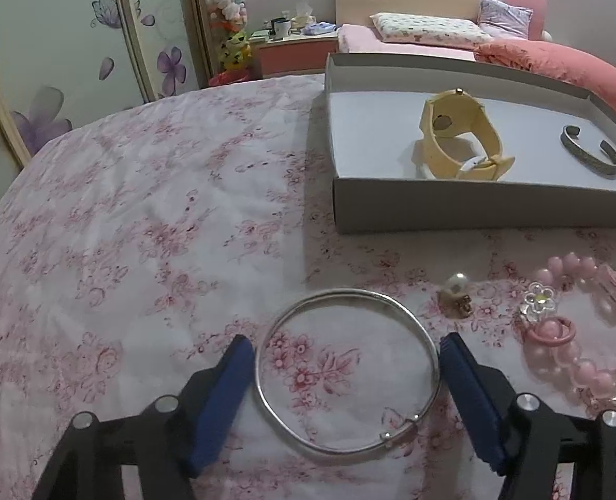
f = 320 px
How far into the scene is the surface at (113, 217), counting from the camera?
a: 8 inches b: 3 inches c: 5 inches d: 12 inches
a: 8 inches
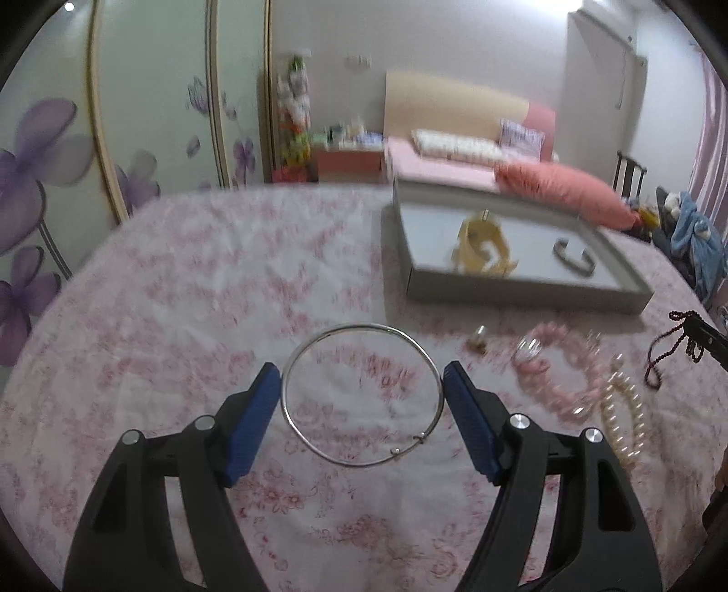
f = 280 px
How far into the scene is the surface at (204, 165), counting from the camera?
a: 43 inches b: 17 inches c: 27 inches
a: 43 inches
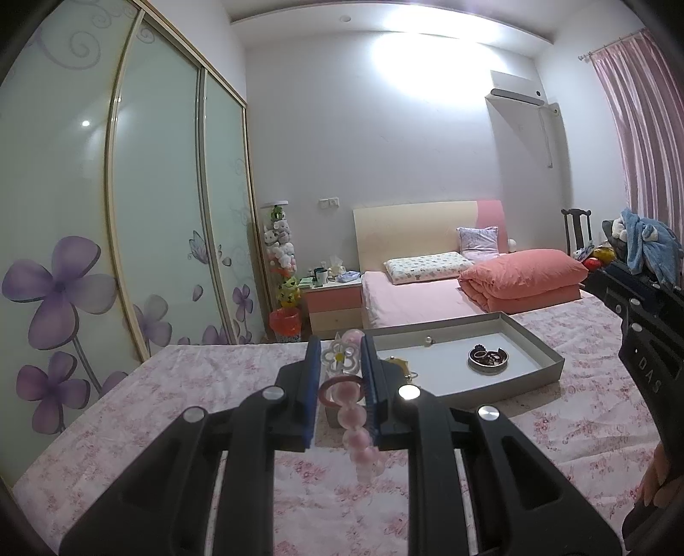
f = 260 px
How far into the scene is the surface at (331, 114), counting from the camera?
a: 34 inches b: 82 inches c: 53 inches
b: 82 inches
